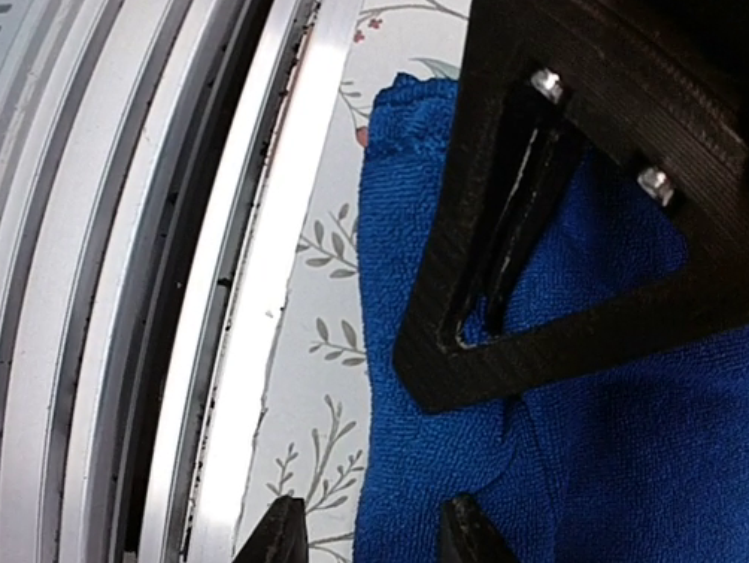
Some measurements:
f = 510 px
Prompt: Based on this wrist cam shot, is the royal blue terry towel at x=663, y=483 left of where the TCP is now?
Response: nope

